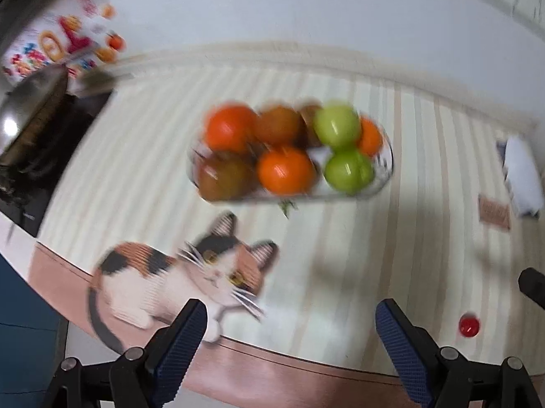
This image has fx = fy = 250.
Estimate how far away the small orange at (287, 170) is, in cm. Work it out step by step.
Real span ≈ 6.5 cm
Endpoints: (257, 175), (313, 166)
Span in pixels = √((313 − 257)² + (175 − 166)²) = 57 px
Depth = focal length × real span ÷ span in pixels = 250 × 6.5 ÷ 57 = 28.5 cm
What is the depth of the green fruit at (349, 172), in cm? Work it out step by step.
Real span ≈ 5.0 cm
Endpoints: (333, 155), (364, 187)
Span in pixels = √((364 − 333)² + (187 − 155)²) = 45 px
Depth = focal length × real span ÷ span in pixels = 250 × 5.0 ÷ 45 = 27.8 cm
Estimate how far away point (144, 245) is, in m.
0.312
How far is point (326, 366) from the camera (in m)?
0.254
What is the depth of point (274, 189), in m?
0.282
